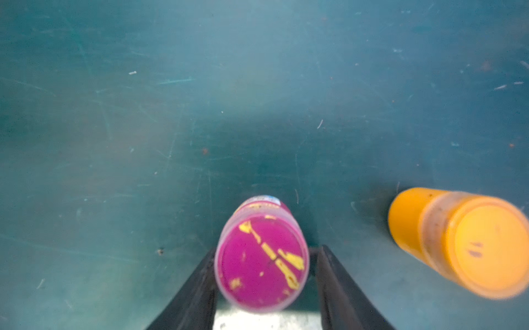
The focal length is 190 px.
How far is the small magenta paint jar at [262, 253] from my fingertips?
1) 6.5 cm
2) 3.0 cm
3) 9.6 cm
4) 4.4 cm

4)

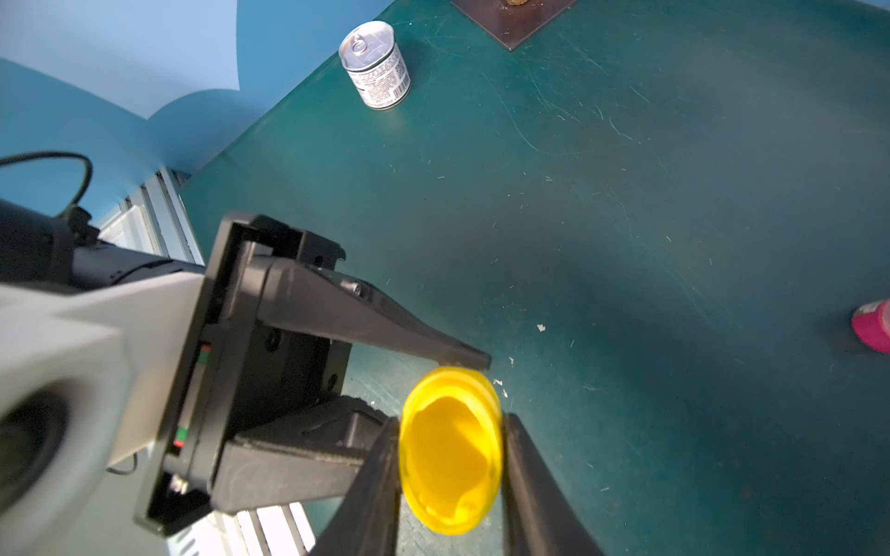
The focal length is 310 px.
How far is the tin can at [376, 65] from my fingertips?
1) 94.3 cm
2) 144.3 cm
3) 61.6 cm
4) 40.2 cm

4)

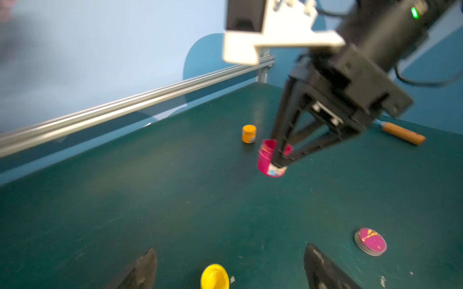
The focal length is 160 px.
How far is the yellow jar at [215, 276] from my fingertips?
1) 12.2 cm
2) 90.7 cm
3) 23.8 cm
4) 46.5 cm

1)

